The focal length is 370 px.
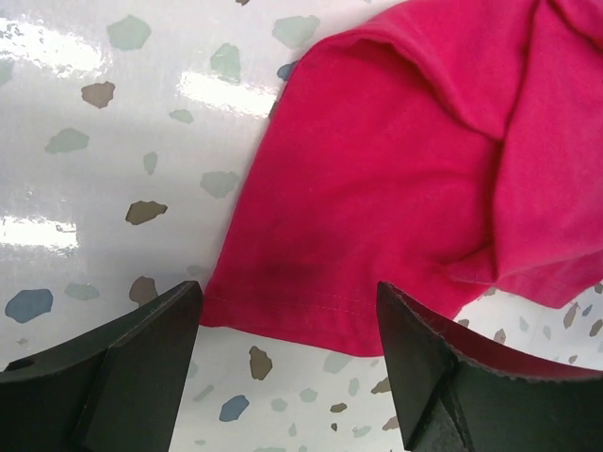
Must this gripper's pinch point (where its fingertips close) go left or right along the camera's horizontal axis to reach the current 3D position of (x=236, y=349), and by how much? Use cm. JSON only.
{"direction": "left", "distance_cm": 2.5}

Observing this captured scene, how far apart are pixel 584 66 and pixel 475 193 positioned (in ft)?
0.279

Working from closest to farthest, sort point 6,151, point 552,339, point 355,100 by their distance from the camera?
point 6,151 → point 355,100 → point 552,339

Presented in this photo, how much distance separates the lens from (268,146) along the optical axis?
152 mm

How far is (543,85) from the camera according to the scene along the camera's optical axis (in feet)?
0.572

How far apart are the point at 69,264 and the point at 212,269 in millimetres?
53

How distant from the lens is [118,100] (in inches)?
5.14

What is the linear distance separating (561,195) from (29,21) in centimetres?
23.4

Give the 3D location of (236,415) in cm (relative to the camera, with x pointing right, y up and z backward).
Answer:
(-3.5, -9.2, -18.0)

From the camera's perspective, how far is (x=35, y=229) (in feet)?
0.427

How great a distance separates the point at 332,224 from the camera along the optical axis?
0.170 meters

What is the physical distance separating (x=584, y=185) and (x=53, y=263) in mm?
250

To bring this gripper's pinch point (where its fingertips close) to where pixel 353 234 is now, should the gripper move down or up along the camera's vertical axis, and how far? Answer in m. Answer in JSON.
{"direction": "up", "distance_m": 0.022}

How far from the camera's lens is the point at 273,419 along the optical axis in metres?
0.189

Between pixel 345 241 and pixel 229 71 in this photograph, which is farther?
pixel 345 241

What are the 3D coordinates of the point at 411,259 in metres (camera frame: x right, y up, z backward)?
(0.053, -0.016, -0.188)

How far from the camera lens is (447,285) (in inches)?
7.53

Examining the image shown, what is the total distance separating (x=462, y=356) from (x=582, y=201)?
0.167 metres

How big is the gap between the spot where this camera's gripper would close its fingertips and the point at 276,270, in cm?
2.1

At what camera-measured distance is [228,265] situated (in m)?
0.159

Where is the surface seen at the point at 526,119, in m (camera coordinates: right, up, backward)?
(0.104, 0.052, -0.173)

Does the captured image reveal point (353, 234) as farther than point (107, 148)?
Yes

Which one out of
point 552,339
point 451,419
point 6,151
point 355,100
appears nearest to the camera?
point 451,419

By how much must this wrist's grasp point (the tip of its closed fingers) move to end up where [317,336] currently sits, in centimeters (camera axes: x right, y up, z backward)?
(1.3, -2.9, -3.5)

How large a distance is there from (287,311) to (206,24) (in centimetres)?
12.5

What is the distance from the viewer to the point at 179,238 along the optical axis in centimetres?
15.0

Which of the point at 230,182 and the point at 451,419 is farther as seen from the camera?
the point at 230,182
